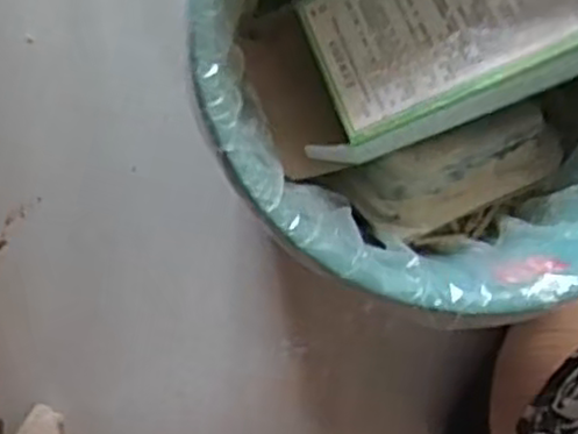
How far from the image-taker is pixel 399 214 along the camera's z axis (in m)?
0.425

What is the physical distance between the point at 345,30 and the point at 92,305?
279 mm

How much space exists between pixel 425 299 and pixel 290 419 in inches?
10.93

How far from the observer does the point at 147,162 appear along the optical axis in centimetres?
57.4

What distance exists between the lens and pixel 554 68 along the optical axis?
405mm

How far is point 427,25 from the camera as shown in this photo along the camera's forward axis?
1.340 feet

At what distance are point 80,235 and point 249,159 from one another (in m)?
0.278

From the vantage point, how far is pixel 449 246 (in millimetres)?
422

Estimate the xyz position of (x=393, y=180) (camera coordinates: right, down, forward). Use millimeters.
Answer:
(52, -17, 425)

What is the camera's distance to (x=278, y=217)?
0.332 meters

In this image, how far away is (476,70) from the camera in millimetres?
393

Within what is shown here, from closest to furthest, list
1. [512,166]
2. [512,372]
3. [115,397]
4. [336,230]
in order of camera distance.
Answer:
[336,230], [512,166], [512,372], [115,397]

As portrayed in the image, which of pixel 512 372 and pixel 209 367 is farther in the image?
pixel 209 367

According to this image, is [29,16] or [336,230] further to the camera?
[29,16]

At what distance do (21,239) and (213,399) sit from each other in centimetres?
17.8

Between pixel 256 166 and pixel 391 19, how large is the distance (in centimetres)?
12.5

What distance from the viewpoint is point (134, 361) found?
1.923ft

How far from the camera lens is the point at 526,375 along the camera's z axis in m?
0.510

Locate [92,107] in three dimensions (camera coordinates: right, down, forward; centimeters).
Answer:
(-13.5, -7.4, 56.9)

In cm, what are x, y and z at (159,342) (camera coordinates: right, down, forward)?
(-9.4, 9.1, 58.8)

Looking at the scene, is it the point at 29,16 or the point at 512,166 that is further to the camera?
the point at 29,16

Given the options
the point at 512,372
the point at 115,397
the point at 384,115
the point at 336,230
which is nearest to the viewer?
the point at 336,230

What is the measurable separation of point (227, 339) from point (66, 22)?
9.59 inches
